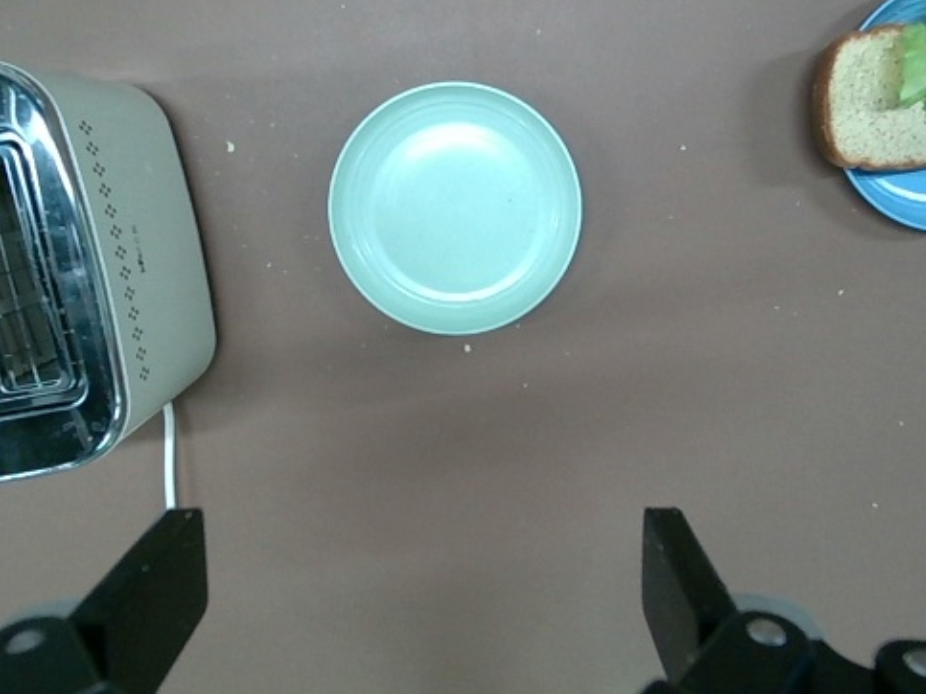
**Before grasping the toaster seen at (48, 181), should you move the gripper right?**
No

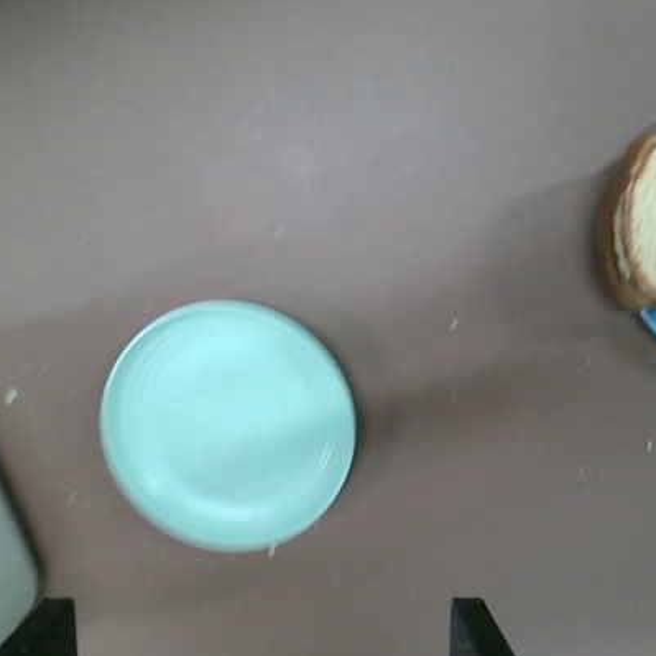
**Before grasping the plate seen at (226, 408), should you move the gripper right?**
No

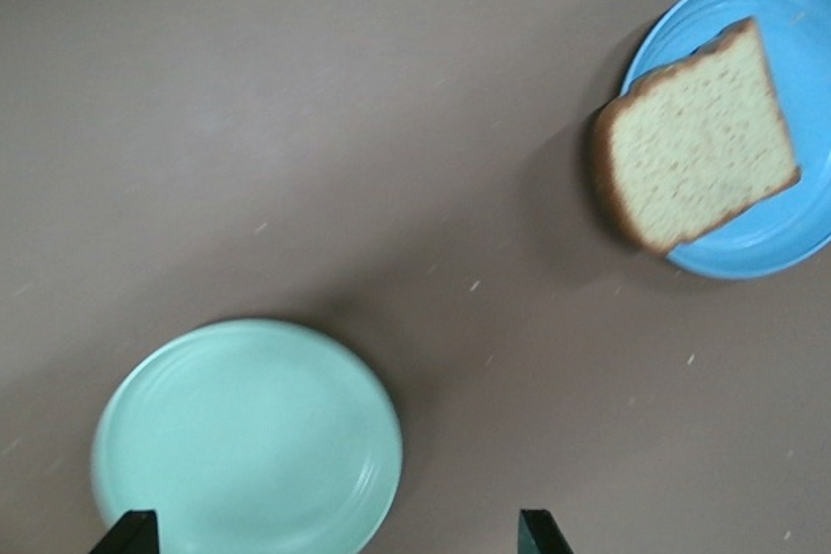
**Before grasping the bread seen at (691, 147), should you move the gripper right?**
Yes

